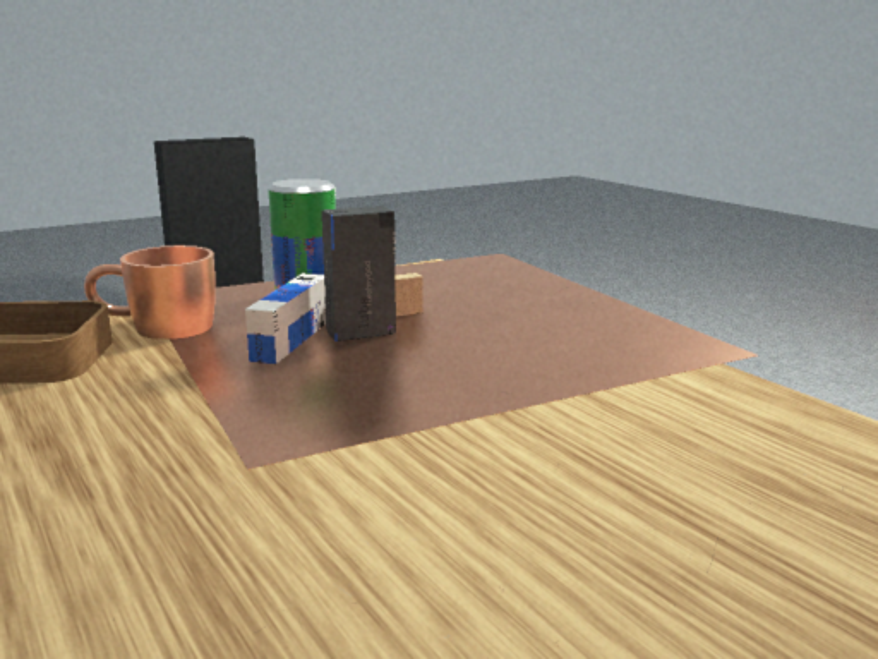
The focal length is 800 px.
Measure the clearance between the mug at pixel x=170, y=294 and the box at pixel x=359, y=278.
0.104 meters

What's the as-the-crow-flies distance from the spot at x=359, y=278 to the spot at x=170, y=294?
0.166 meters

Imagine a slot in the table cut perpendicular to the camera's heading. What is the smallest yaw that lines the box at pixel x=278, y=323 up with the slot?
76°

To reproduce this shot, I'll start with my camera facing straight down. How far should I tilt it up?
71°

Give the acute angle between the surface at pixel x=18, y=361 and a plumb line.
0°

